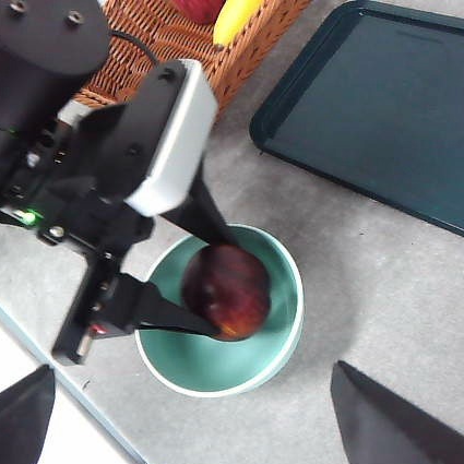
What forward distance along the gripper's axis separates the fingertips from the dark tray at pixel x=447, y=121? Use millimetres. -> About 267 mm.
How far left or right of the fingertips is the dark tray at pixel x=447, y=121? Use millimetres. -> 184 mm right, approximately.
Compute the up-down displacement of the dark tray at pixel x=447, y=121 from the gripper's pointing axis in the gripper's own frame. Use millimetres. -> Move 36 mm up.
